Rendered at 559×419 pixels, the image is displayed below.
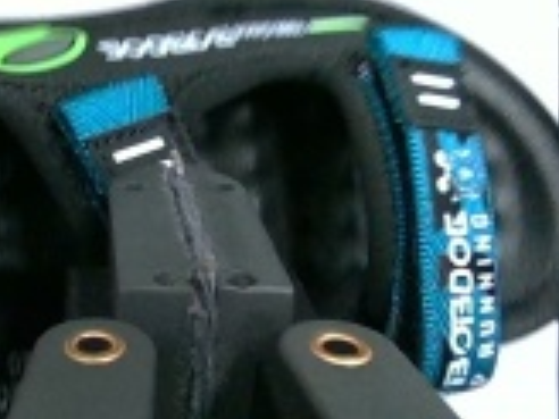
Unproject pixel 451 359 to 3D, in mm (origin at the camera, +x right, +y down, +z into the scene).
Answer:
(24, 22, 117)

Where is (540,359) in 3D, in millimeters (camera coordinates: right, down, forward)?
(63, 37, 207)

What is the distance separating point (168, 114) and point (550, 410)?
13.1 cm

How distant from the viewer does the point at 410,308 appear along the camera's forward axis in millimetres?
118

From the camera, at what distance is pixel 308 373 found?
2.78 inches

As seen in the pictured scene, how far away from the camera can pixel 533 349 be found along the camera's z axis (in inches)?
8.20

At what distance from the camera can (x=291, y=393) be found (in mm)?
71

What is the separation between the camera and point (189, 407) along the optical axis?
8.1cm

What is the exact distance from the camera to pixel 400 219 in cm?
12.1

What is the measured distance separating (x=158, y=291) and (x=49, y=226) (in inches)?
2.52

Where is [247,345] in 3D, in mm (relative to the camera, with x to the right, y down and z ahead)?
(-4, 15, 83)

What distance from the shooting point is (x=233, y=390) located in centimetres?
8.3

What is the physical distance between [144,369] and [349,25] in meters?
0.091

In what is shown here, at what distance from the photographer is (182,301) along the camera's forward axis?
3.15 inches

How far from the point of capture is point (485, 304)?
0.391 feet

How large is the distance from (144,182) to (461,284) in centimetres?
4.9
